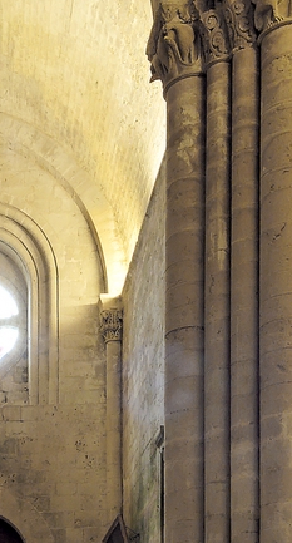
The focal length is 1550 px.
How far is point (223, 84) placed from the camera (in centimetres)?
1424

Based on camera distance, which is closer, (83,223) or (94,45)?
(94,45)

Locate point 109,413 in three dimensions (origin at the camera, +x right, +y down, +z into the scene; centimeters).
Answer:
(-60, 234, 2568)

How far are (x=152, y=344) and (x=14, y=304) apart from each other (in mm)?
6558

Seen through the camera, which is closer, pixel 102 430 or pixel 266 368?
pixel 266 368

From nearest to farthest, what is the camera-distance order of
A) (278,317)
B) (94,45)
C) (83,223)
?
(278,317), (94,45), (83,223)

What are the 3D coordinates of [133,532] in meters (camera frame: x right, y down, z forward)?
(-0.19, 3.87, 23.07)

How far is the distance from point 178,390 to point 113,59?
9022mm

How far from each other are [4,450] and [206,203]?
12099 millimetres

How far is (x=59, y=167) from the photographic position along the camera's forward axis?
26440 millimetres

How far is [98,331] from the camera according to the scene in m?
26.2

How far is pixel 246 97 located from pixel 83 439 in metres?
12.6

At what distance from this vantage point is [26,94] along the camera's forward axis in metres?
25.6

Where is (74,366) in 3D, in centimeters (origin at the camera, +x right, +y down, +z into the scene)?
(-120, 160, 2604)

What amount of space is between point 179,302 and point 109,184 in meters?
11.3

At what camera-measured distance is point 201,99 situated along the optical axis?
14.6 meters

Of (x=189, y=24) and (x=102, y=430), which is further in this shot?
(x=102, y=430)

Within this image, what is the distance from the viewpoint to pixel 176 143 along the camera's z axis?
1470cm

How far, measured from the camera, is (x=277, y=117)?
13492 mm

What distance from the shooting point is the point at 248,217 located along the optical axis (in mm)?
13742

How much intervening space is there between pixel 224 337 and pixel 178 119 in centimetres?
222

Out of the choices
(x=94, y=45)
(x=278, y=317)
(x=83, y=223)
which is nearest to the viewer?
(x=278, y=317)

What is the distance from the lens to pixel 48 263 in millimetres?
26514
